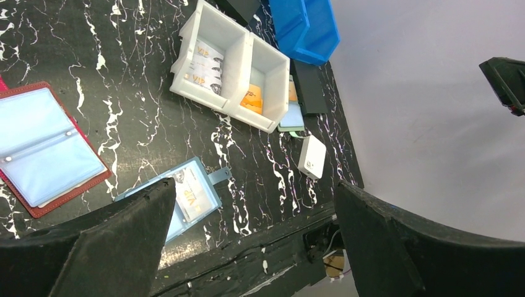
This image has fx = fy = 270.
the card holder at pixel (39, 167) L-R distance from jaws: left by 27.9cm
fingertip advance needed to reach the card holder at pixel (39, 167): 12.0cm
